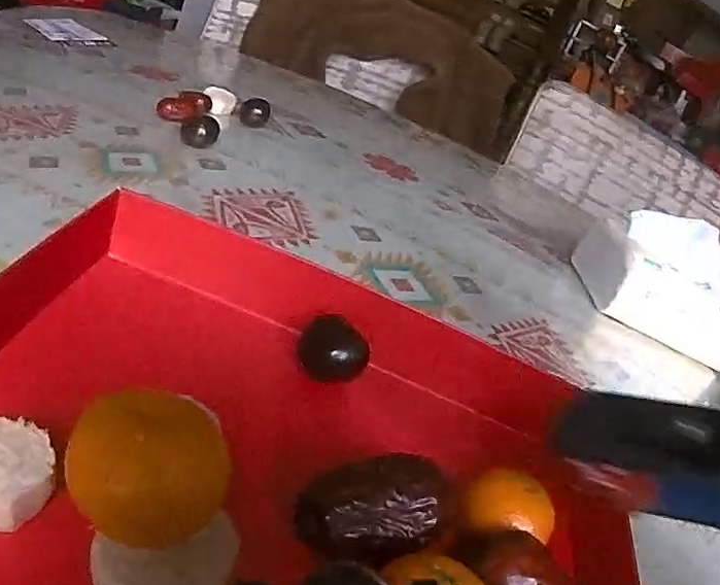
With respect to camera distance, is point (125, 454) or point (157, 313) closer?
point (125, 454)

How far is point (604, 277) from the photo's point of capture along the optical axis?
457 millimetres

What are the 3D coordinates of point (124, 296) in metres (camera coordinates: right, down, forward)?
(-0.095, -0.001, 0.245)

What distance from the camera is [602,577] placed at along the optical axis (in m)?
0.191

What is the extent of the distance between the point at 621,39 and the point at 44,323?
10.115 feet

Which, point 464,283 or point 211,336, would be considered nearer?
point 211,336

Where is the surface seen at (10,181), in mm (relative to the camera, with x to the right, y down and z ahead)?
(-185, -69, 304)

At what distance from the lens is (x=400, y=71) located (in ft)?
2.953

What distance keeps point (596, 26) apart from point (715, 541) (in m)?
2.888

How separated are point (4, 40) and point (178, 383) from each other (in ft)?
1.716

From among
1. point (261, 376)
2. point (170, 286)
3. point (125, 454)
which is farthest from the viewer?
point (170, 286)

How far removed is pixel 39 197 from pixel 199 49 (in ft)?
1.556

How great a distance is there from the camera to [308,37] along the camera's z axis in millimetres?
898

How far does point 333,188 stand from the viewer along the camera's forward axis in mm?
444

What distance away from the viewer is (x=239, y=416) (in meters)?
0.214

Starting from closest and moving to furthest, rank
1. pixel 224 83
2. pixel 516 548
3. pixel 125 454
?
1. pixel 125 454
2. pixel 516 548
3. pixel 224 83

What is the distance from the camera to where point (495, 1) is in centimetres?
350.8

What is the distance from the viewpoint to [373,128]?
63.9 cm

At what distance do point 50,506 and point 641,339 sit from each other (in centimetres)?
42.4

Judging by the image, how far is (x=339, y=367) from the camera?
0.782ft

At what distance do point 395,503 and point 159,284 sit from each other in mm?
144

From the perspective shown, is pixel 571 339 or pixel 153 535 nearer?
pixel 153 535

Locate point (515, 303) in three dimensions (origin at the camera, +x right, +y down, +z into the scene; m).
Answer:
(0.100, 0.005, 0.402)
